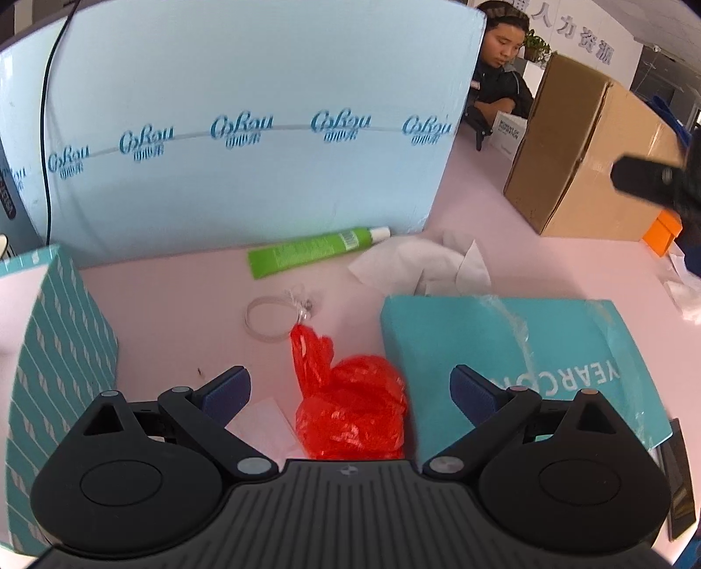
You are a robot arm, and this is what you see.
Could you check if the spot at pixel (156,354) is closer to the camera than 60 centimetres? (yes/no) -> Yes.
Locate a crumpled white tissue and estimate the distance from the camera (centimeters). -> (416,265), 33 centimetres
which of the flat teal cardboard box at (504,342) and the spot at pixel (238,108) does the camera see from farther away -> The flat teal cardboard box at (504,342).
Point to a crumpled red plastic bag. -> (351,407)
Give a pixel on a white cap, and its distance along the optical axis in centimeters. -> (380,234), 36 centimetres
